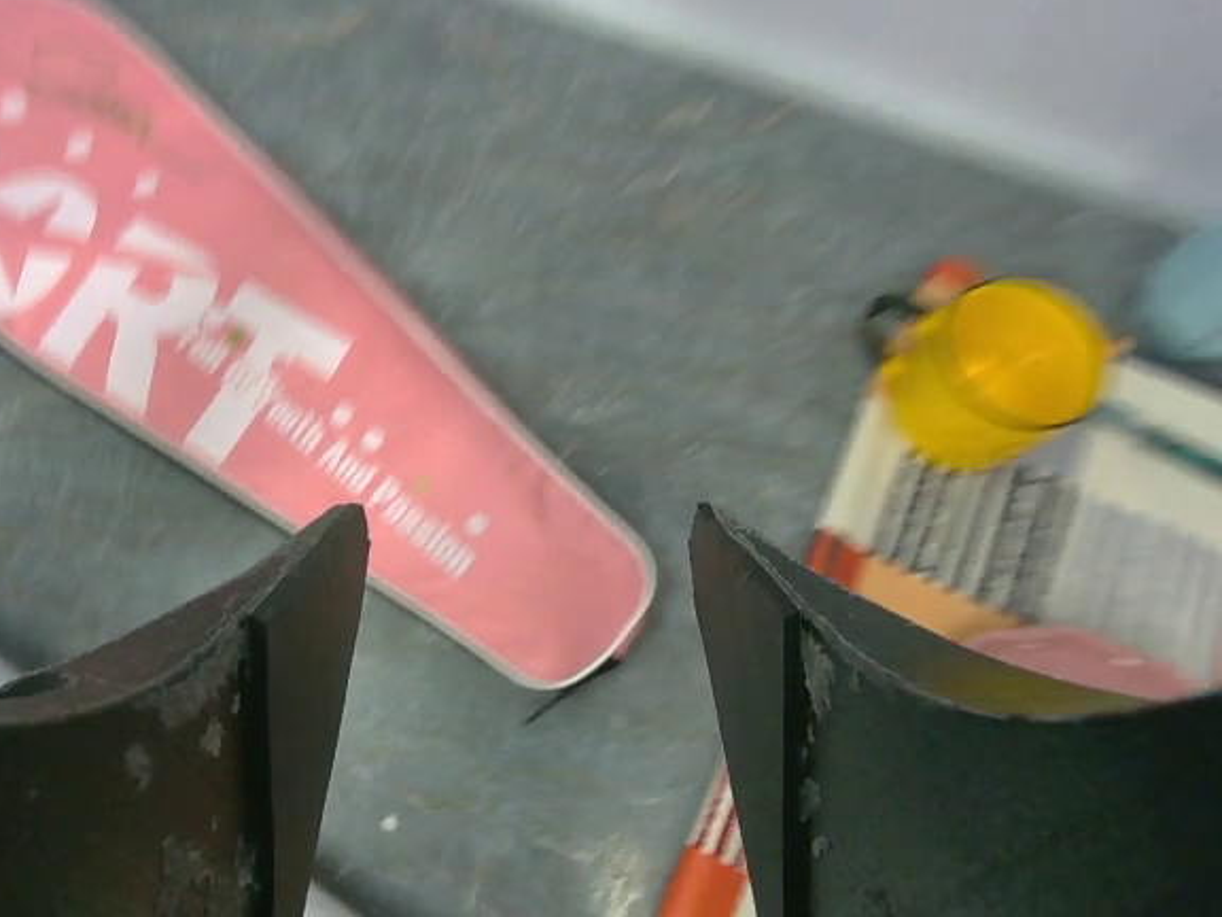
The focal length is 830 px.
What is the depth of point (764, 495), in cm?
49.6
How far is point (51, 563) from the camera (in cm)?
48.9
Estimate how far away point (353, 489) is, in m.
0.465
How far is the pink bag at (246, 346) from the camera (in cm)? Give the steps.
Real span ~ 17.9 cm
Edges: (171, 455), (331, 225)
Span in pixels = sqrt((331 - 171)**2 + (455 - 225)**2) = 280 px
Distance from the camera = focal length * real span / span in pixels = 830 * 17.9 / 280 = 53.1 cm
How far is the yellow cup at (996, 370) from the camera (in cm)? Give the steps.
Real span ~ 9.7 cm
Edges: (984, 283), (1010, 459)
Span in pixels = sqrt((1010 - 984)**2 + (459 - 283)**2) = 178 px
Distance from the camera = focal length * real span / span in pixels = 830 * 9.7 / 178 = 45.2 cm
